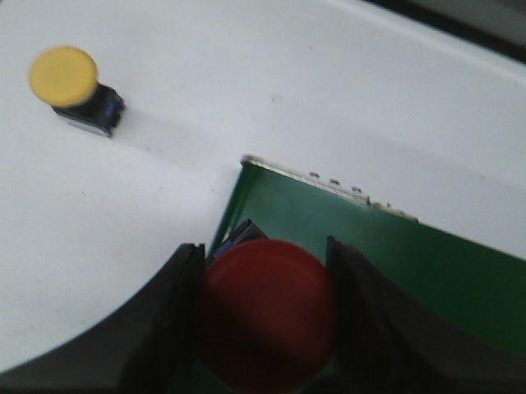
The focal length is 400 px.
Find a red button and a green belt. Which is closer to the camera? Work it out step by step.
Red button: pixel (268, 315), depth: about 10.3 cm
Green belt: pixel (385, 263), depth: about 24.0 cm
Comparison: 10.3 < 24.0
Answer: red button
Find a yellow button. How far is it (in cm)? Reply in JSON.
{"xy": [72, 86], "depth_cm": 23.4}
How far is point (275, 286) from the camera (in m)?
0.105
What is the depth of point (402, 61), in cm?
34.4
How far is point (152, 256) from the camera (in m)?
0.290
